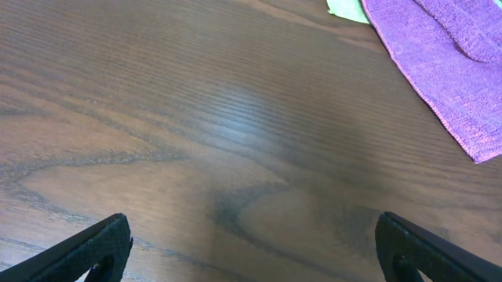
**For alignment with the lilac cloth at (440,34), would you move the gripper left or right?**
Right.

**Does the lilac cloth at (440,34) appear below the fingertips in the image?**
No.

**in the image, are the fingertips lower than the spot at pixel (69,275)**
No.

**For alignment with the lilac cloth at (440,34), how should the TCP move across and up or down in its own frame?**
Right 8.7 inches, up 2.4 inches.

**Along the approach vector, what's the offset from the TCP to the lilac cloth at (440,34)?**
9.7 inches.

